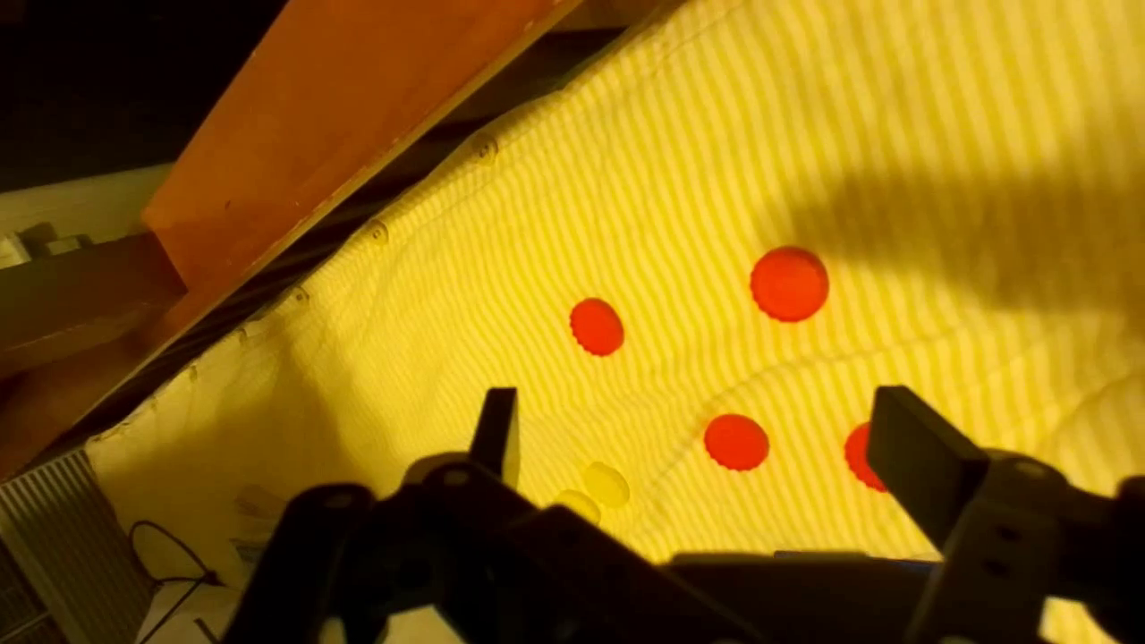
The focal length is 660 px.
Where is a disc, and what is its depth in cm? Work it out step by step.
Pixel: (737, 443)
Opposite edges: (706, 427), (766, 457)
Span in the image = √((766 - 706)² + (457 - 427)²) = 67 px
Real span ≈ 3.2 cm
Distance from the camera = focal length × real span / span in the image = 660 × 3.2 / 67 = 31.5 cm
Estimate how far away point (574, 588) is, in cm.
8.2
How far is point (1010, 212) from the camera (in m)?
0.224
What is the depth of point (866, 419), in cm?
28.6
